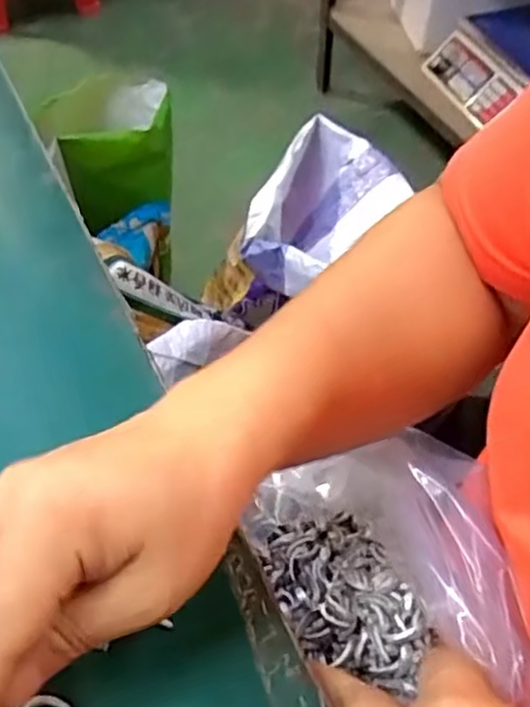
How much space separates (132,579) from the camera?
0.651 feet

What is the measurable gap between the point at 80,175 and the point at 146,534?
0.589 metres

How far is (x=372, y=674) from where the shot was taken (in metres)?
0.313

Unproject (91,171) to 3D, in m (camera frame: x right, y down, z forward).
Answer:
(-0.180, -0.182, 0.712)

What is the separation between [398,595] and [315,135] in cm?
66.6

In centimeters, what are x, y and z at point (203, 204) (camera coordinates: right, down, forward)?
(-16.5, -36.6, 178.7)

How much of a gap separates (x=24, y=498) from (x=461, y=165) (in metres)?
0.229

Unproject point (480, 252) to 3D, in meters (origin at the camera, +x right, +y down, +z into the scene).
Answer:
(0.086, -0.039, 0.301)

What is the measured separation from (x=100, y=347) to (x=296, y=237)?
533mm

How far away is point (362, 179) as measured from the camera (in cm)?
82.7

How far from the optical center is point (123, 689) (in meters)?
0.242

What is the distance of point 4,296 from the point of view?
15.41 inches

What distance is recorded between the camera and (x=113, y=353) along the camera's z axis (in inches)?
14.11

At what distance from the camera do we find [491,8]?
1.453 m

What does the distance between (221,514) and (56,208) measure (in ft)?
0.963

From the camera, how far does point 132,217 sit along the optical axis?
0.738 meters

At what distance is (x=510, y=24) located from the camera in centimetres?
144.9
